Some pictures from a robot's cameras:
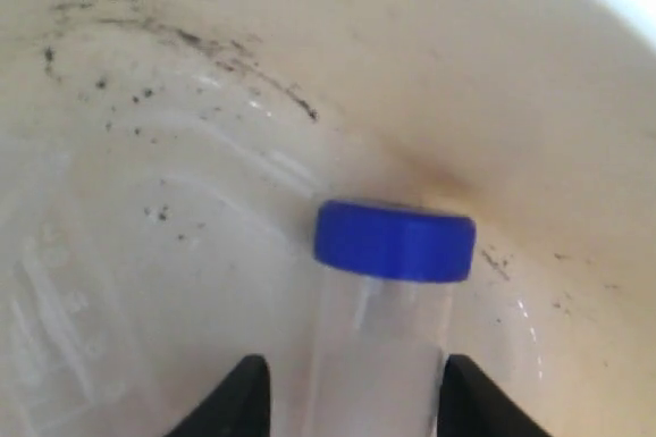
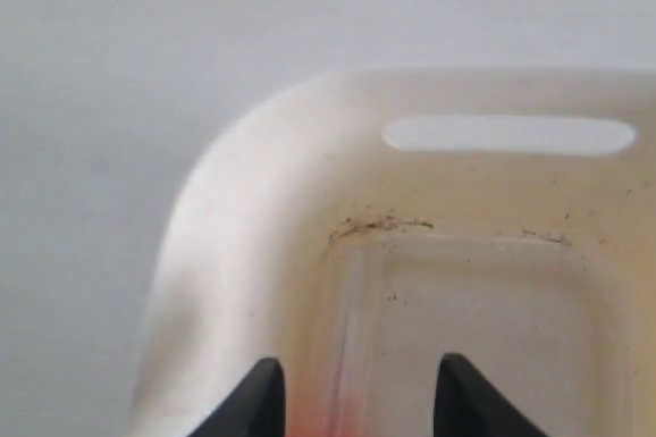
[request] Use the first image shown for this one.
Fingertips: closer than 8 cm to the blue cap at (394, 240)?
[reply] yep
